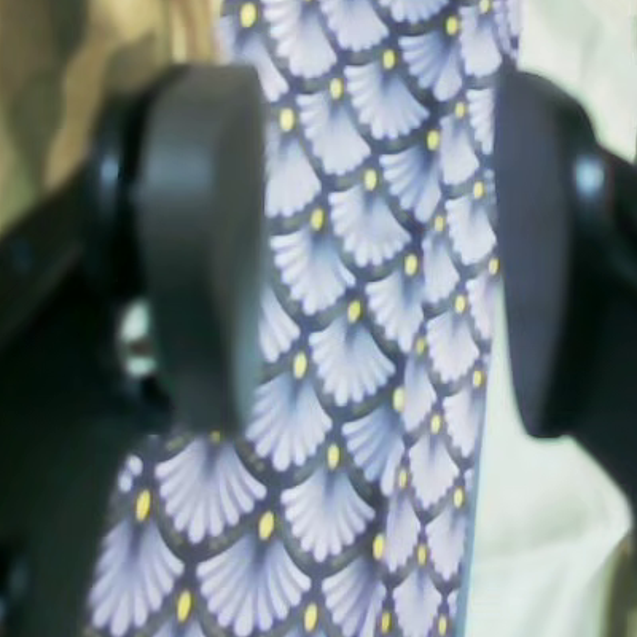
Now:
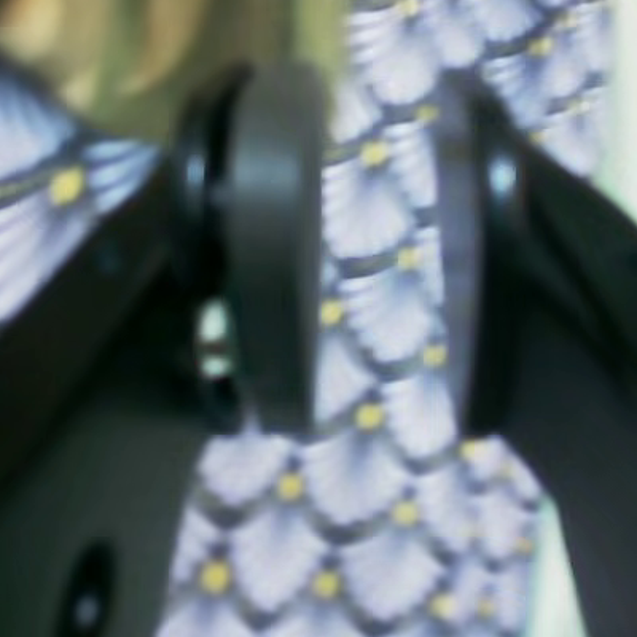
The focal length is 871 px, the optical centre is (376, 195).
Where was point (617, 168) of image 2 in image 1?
hidden
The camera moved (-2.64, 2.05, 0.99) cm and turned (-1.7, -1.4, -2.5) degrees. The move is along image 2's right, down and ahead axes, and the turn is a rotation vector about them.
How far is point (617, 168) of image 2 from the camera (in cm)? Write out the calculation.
Same point in image 1: hidden, so can't triangulate
Depth by eye ≈ 36.2 cm
